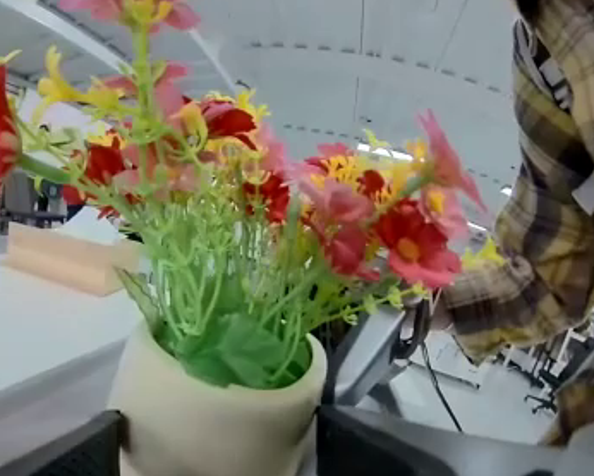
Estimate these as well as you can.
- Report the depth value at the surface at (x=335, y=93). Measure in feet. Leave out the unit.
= 10.5
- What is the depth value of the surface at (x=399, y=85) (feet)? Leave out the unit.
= 8.6
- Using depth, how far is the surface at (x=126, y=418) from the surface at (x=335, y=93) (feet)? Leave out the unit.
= 12.1
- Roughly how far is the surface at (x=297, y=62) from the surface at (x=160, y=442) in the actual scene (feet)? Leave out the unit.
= 10.4
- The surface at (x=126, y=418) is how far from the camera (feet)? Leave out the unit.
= 0.2
